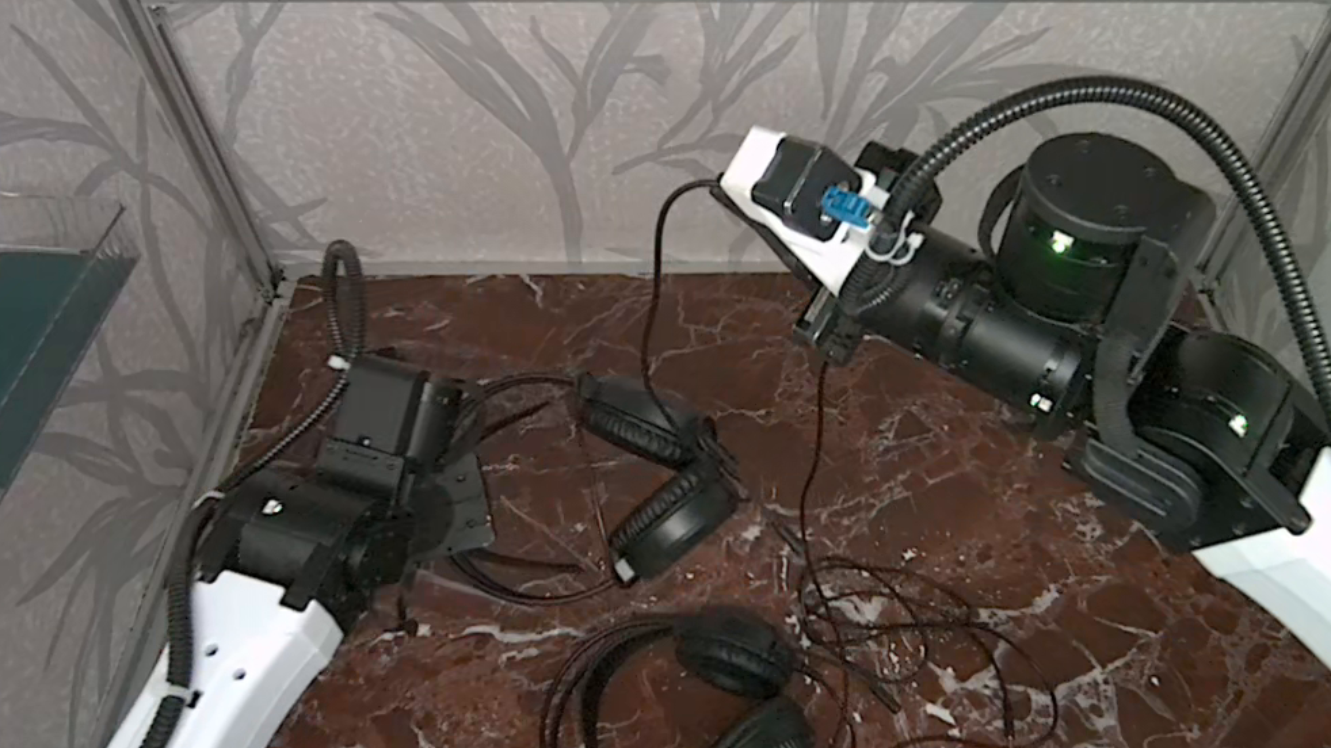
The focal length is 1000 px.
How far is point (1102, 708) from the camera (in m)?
0.893
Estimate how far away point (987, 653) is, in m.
0.922
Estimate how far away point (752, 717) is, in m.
0.795
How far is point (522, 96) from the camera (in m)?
1.086
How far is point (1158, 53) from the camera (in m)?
1.068
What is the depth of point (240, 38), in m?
1.026
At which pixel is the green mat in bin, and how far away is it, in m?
(3, 378), 0.655 m
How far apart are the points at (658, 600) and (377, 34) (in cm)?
64.2
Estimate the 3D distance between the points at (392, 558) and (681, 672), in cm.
44.3
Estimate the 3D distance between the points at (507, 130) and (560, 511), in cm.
43.1
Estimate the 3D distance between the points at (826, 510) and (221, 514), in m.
0.639
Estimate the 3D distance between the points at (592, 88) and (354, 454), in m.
0.642
